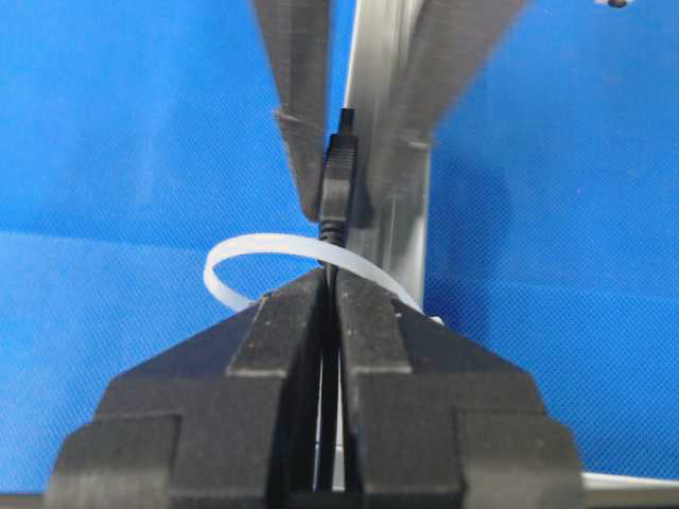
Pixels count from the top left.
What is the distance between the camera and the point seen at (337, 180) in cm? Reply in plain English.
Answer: Depth: 17.1 centimetres.
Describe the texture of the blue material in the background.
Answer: It has a fine, woven-looking texture all over.
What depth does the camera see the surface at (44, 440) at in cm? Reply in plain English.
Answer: The camera is 21.0 centimetres from the surface at (44, 440).
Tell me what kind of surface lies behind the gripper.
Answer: It is a blue, fabric-like surface.
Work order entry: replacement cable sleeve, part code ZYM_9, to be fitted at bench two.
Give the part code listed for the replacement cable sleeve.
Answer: ZYM_9
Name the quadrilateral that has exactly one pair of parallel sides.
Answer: A quadrilateral with exactly one pair of parallel sides is called a trapezoid, or trapezium in British English.
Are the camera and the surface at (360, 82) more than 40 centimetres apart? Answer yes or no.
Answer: No.
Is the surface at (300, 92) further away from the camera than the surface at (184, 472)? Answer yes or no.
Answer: Yes.
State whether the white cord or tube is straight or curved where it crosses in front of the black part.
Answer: It is curved, bending around in a loop.
